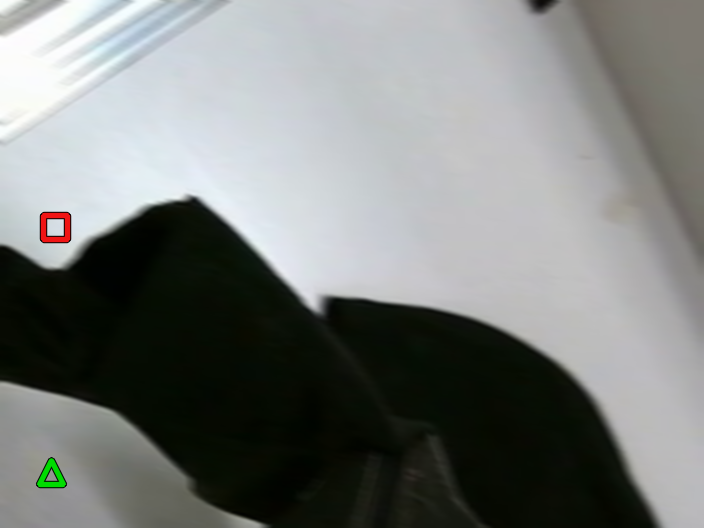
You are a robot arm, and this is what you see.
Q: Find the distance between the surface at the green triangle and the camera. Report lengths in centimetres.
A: 44.9
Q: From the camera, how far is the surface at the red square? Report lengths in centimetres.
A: 45.9
